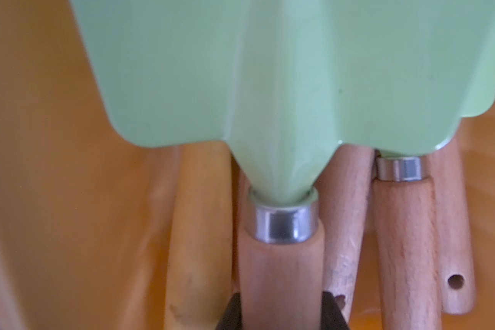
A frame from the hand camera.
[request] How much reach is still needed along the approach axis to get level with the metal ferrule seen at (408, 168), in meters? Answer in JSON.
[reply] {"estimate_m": 0.022}
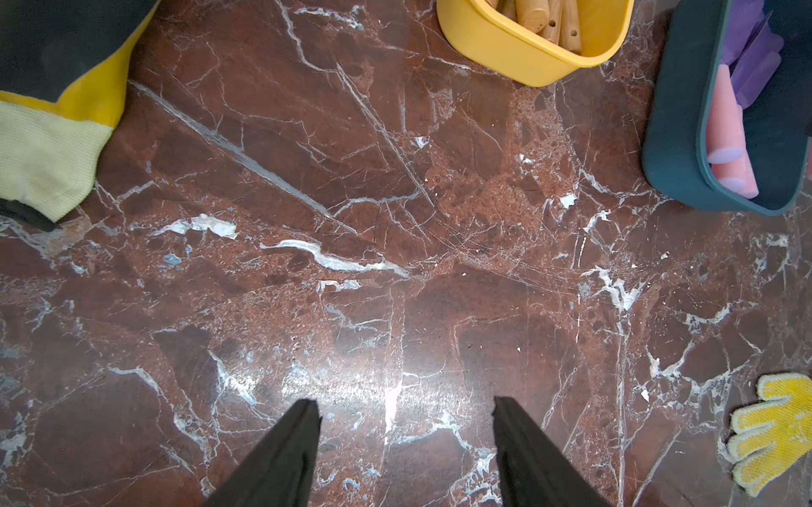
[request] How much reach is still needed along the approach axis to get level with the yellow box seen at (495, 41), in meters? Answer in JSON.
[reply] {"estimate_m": 0.214}
